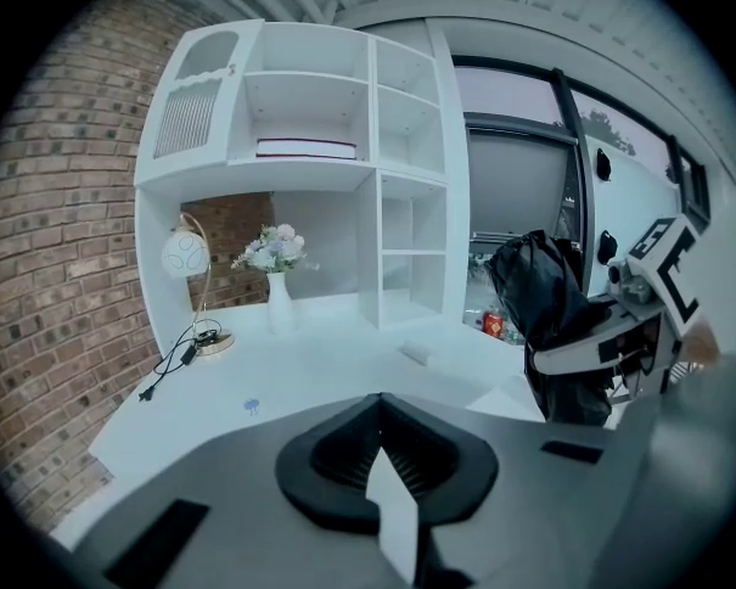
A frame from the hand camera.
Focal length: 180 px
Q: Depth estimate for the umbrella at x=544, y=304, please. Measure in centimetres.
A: approximately 11.3 centimetres
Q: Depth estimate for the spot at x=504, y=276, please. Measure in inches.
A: approximately 5.6 inches
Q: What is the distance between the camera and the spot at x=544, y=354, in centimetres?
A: approximately 11.3 centimetres
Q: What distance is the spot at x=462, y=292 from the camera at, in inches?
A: approximately 32.6 inches
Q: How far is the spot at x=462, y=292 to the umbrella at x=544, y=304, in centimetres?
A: approximately 78.3 centimetres
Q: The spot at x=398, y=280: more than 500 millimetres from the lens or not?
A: yes
